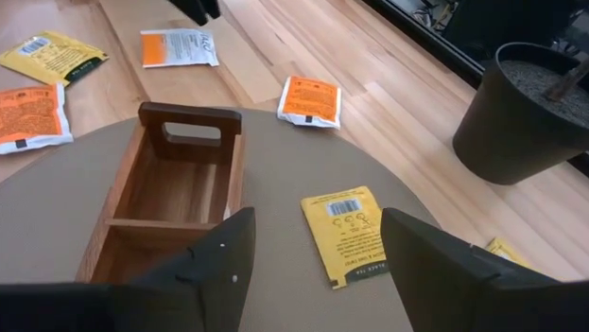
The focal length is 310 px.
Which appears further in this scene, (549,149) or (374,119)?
(374,119)

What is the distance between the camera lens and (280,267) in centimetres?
22.2

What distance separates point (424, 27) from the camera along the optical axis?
0.468 metres

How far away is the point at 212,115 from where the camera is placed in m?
0.211

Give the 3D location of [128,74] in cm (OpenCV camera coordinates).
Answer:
(-17.2, -9.5, 31.6)

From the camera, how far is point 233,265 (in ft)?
0.246

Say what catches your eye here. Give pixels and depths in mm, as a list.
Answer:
- wooden tray [178,189]: 236 mm

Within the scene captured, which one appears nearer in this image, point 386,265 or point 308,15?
point 386,265

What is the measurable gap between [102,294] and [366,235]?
226 mm

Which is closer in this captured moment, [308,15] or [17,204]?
[17,204]

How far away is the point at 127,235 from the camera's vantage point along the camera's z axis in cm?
18.0

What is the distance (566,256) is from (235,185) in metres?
0.300

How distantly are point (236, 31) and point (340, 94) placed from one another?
16.3 cm

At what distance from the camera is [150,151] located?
0.229 meters

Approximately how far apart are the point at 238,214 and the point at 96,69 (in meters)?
0.307

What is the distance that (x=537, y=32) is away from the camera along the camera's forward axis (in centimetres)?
174.0

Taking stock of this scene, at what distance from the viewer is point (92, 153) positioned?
0.251m

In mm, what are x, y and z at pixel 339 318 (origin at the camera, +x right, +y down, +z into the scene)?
(31, 104, 207)
